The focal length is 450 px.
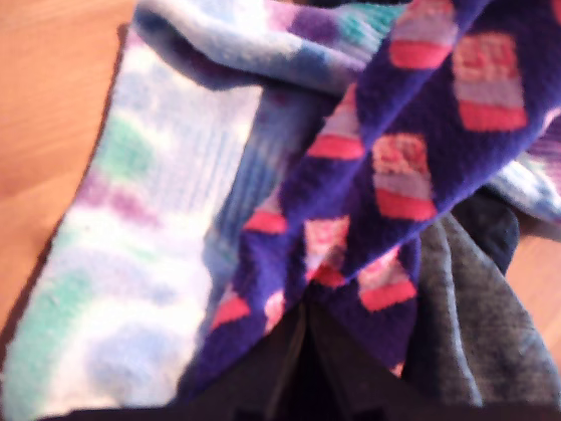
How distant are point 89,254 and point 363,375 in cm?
7.1

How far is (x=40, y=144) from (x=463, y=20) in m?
0.111

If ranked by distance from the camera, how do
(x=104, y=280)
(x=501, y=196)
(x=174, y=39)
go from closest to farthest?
(x=104, y=280)
(x=174, y=39)
(x=501, y=196)

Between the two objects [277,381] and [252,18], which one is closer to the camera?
[277,381]

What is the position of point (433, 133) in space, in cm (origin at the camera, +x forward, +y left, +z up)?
(10.3, -3.5, 1.8)

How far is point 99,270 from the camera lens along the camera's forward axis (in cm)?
11.1

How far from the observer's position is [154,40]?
0.137 m

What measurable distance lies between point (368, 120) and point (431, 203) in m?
0.024

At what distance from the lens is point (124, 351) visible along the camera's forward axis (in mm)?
103

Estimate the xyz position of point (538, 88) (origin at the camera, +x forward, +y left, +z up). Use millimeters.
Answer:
(94, -54, 25)

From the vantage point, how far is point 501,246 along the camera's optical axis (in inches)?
6.64

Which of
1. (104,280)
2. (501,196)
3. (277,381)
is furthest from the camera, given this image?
(501,196)

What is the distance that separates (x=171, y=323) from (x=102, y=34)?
9.5 cm

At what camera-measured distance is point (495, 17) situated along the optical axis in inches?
3.77

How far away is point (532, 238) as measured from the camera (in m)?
0.192

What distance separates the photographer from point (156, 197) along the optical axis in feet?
0.408

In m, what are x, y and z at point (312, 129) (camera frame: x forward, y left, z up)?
(0.140, -0.010, 0.025)

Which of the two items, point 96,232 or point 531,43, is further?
point 96,232

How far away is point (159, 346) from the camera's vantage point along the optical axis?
0.351 ft

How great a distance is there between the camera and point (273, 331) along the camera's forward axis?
0.360 feet

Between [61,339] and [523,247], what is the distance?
0.570ft

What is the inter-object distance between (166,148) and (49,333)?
0.056 m

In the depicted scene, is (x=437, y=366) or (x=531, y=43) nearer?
(x=531, y=43)
